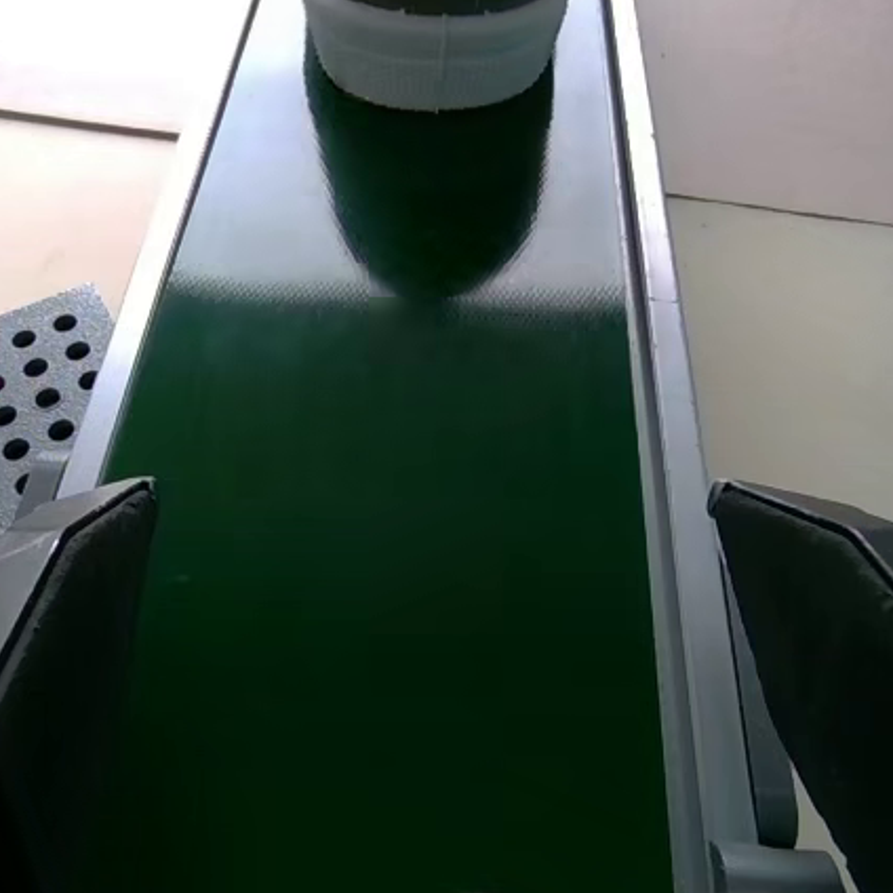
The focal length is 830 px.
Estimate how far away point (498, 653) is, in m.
0.12
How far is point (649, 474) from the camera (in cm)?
13.8
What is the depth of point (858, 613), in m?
0.07
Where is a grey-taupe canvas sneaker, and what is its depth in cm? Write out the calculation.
Location: (487, 17)
Endpoints: (312, 35), (554, 35)
Size in pixels = 554 - 312 = 242 px
Physical size: about 5.7 cm
Depth = focal length * physical size / size in pixels = 830 * 5.7 / 242 = 19.5 cm
